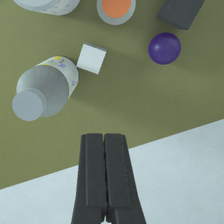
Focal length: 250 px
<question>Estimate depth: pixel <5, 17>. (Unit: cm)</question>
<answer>36.1 centimetres</answer>
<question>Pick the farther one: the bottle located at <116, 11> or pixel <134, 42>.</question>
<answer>Pixel <134, 42></answer>
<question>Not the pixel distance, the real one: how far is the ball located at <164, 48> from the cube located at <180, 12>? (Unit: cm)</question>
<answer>4.6 centimetres</answer>
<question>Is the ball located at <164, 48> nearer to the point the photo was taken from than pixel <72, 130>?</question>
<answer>Yes</answer>
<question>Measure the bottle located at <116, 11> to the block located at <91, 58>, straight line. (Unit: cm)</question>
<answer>9.4 centimetres</answer>
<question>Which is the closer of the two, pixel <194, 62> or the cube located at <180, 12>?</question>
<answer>The cube located at <180, 12></answer>
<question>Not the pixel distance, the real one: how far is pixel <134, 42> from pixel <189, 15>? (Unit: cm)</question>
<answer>8.1 centimetres</answer>
